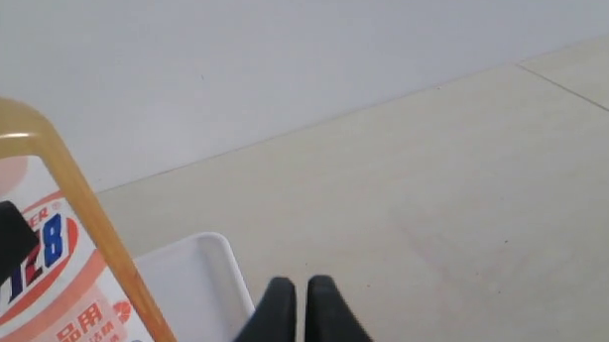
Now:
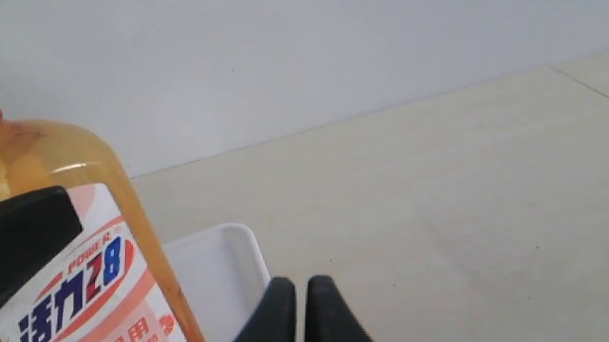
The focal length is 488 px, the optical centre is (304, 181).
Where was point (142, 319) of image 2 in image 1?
[93, 305]
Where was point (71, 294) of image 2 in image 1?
[8, 277]
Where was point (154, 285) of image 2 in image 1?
[105, 267]
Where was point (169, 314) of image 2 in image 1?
[124, 300]
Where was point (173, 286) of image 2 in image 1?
[127, 271]
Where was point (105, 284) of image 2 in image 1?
[47, 265]
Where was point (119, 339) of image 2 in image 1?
[68, 326]
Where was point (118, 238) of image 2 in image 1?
[58, 215]
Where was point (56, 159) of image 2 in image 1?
out of view
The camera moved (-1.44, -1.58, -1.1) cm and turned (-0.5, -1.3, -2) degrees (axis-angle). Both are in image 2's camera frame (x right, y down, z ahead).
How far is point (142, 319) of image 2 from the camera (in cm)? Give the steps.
Match in image 1: (93, 305)
Lens distortion: small
With the camera's turn undone = (93, 305) rotated by (0.5, 1.3, 2) degrees = (102, 292)
Shift in x = 102 − 142 = -40 px
Pixels from centre = 102 − 304 = -202 px
Depth = (focal length × move right − pixels from centre × move ahead) ÷ shift = (488 × (-1.44) − (-202) × (-1.1)) ÷ (-40) = (-702.72 − 222.2) ÷ (-40) = -924.92 ÷ (-40) = 23.1 cm
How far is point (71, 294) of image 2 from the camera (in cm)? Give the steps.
Match in image 1: (8, 277)
Lens distortion: small
With the camera's turn undone = (8, 277) rotated by (0.5, 1.3, 2) degrees = (20, 261)
Shift in x = 20 − 71 = -51 px
Pixels from centre = 20 − 304 = -284 px
Depth = (focal length × move right − pixels from centre × move ahead) ÷ shift = (488 × (-1.44) − (-284) × (-1.1)) ÷ (-51) = (-702.72 − 312.4) ÷ (-51) = -1015.12 ÷ (-51) = 19.9 cm
